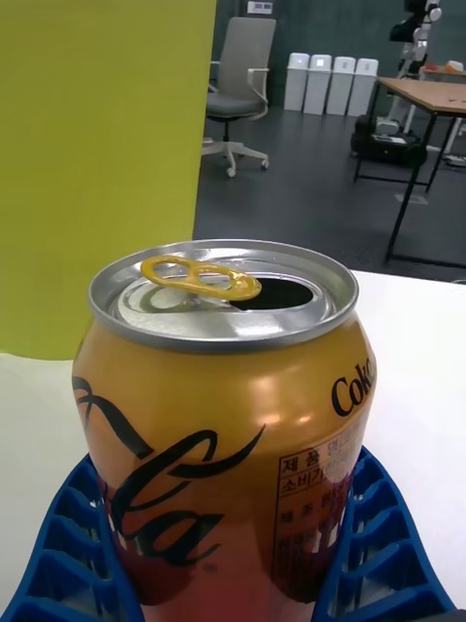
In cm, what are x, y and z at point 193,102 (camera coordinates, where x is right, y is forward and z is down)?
(-1.7, 18.2, -10.1)

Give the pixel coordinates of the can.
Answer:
[223,418]

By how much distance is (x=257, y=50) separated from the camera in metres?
2.235

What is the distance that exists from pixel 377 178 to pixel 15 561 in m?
2.721

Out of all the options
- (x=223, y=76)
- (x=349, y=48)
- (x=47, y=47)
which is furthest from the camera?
(x=349, y=48)

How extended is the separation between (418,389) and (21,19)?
0.849ft

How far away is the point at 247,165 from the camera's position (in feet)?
8.445

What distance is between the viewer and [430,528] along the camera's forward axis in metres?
0.163

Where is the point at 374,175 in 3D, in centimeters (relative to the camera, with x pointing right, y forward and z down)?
(98.3, 256.5, -93.7)

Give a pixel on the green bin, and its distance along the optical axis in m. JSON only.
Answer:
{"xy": [97, 166], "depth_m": 0.170}

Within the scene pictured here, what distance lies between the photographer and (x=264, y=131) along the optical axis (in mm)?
3377

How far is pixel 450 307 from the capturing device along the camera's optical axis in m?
0.306

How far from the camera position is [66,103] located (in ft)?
0.496

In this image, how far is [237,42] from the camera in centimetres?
224.2

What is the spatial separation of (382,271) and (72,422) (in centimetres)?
155.2

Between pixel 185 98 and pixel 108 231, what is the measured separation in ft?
0.239

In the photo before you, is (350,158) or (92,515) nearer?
(92,515)

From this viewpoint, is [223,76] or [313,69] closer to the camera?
[223,76]

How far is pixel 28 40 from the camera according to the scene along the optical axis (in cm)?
13.6
